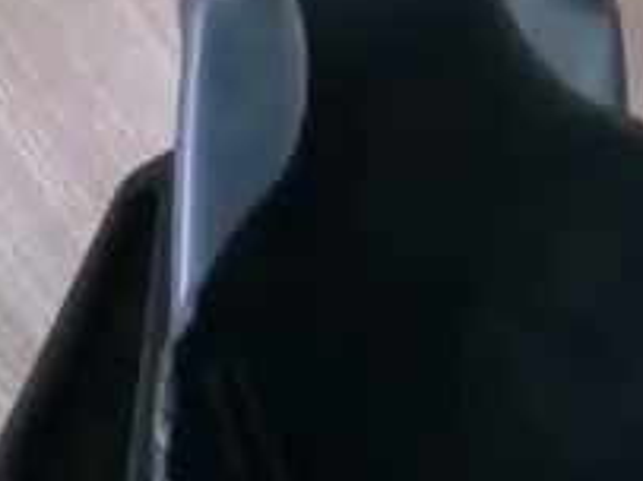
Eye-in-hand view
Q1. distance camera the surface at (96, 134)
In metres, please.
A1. Around 0.294m.

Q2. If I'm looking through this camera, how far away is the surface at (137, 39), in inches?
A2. Roughly 11.8in.

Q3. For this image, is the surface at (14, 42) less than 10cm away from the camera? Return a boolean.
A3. false

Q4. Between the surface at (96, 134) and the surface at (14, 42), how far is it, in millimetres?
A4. My estimate is 35mm.

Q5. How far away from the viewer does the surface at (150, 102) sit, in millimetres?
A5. Around 300mm.

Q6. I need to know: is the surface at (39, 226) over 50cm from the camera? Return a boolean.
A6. false

